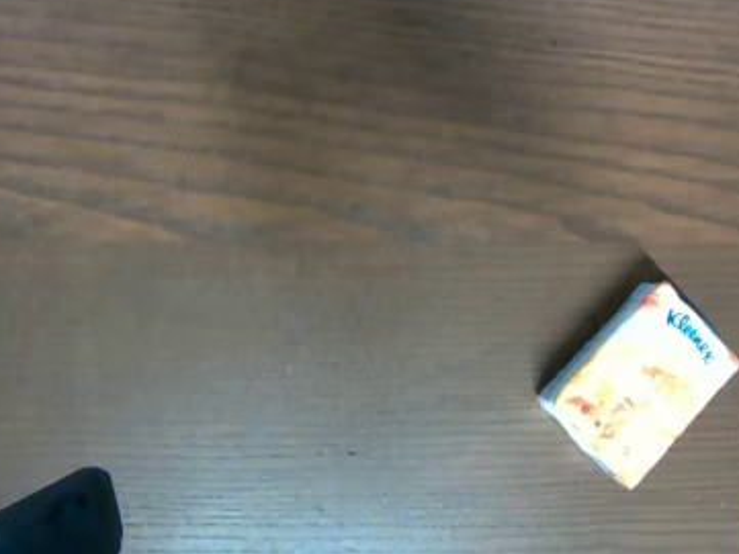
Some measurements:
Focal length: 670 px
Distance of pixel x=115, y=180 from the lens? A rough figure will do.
Approximately 294 millimetres.

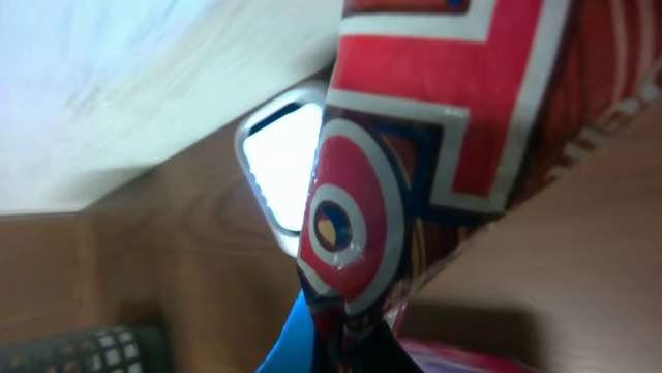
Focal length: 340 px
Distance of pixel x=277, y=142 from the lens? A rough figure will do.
Approximately 220 millimetres.

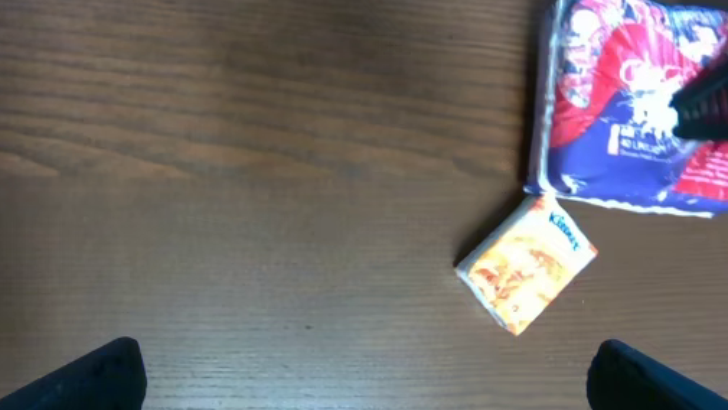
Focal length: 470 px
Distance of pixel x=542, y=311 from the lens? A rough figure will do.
Approximately 312 millimetres.

